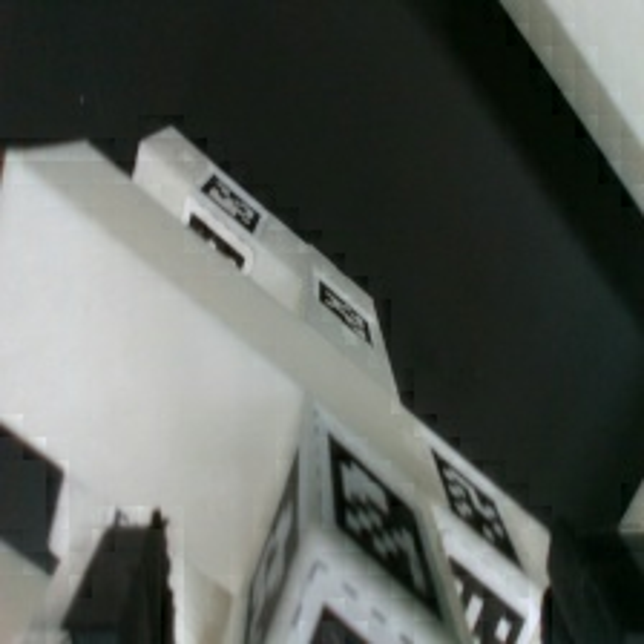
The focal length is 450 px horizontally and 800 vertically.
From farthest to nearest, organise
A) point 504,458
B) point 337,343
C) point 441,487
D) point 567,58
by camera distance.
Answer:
point 504,458 > point 567,58 > point 337,343 > point 441,487

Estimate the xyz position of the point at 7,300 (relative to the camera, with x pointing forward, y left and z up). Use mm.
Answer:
(95, 67, 2)

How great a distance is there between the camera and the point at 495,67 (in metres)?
0.180

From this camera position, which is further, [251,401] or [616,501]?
[616,501]

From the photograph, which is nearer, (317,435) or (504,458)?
(317,435)

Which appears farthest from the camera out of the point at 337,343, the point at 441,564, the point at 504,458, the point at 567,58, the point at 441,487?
the point at 504,458

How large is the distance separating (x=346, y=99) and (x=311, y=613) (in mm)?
134

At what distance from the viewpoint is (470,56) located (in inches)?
7.04

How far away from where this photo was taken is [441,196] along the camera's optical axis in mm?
187

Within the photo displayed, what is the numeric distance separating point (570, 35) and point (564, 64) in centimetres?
1.4

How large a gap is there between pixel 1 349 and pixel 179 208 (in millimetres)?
71

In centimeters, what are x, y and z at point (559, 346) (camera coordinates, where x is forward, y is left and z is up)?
(19.6, -10.0, -0.7)

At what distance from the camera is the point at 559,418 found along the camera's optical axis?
20.1 centimetres

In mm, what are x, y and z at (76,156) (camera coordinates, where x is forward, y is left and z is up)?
(109, 60, 22)

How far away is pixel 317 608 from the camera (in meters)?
0.069

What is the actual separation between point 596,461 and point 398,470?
0.147 meters

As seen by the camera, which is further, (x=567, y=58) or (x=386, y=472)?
(x=567, y=58)

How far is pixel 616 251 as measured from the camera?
7.50 inches

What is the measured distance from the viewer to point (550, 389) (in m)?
0.199

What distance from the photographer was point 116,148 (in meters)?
0.183

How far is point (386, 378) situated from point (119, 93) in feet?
0.403

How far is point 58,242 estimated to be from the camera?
3.70 inches

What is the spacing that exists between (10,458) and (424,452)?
18.6 cm
